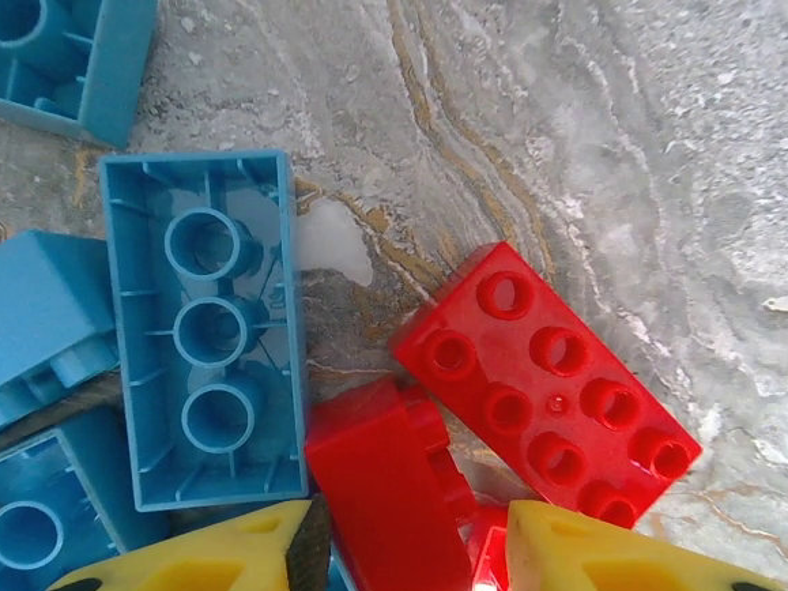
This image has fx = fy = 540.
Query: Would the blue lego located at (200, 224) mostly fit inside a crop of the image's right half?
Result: no
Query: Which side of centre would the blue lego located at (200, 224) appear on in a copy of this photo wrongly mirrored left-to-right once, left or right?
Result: right
